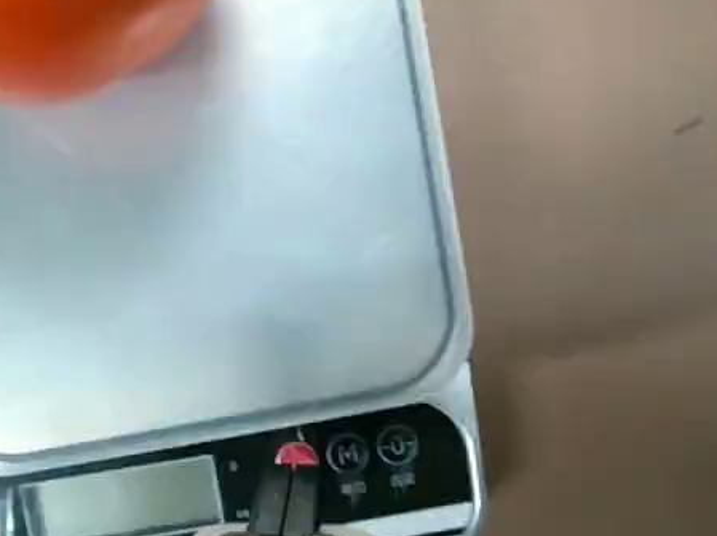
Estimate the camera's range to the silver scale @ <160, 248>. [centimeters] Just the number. 15.7
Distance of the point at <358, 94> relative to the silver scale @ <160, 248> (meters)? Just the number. 0.064
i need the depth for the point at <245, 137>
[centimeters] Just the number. 15.9
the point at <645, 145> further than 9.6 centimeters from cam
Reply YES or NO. YES
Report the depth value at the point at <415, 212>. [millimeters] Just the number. 162
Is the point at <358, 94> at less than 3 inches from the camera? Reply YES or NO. NO
